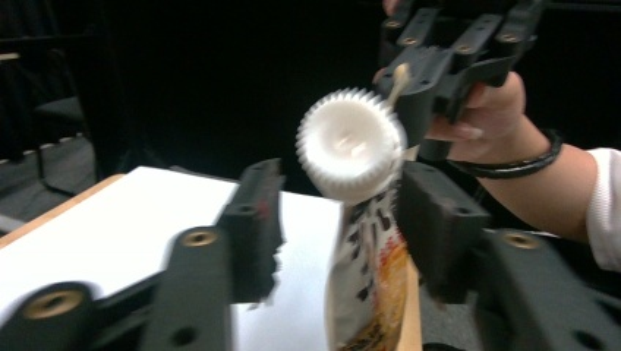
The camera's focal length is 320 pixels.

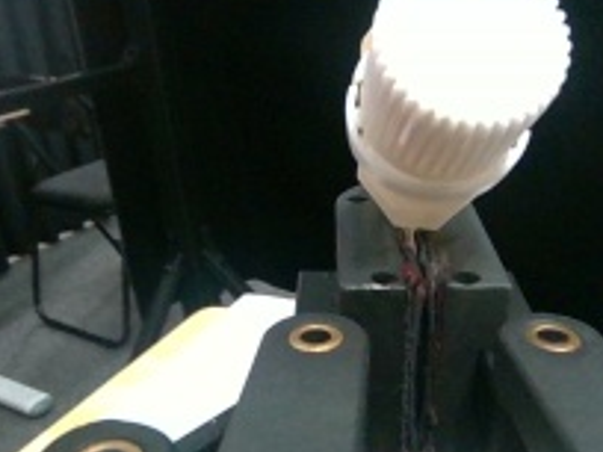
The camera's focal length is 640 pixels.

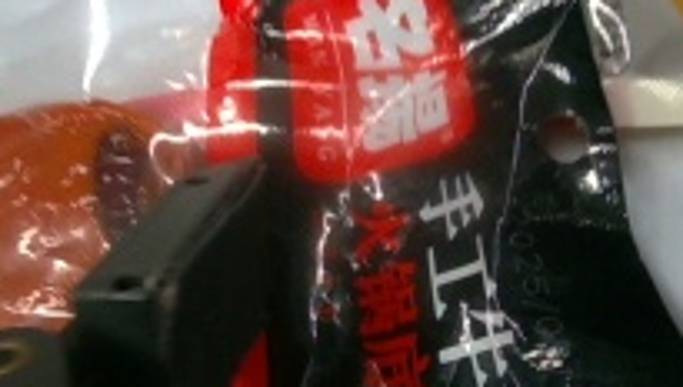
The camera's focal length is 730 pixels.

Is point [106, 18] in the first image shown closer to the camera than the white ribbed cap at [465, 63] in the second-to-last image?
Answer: No
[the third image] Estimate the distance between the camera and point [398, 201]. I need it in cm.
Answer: Roughly 11.4 cm
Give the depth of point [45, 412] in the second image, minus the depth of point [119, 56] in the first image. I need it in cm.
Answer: 34.8 cm
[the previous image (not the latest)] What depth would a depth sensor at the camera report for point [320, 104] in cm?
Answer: Roughly 137.6 cm
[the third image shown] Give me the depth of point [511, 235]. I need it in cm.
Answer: Roughly 10.4 cm
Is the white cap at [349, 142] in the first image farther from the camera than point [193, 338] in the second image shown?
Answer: No
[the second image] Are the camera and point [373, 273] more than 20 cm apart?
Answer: No
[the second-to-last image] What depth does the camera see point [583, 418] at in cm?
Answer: Roughly 5.9 cm
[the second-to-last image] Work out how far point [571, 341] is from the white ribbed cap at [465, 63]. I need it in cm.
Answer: Roughly 3.4 cm
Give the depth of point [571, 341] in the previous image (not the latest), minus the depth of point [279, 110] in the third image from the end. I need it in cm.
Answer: -115.5 cm
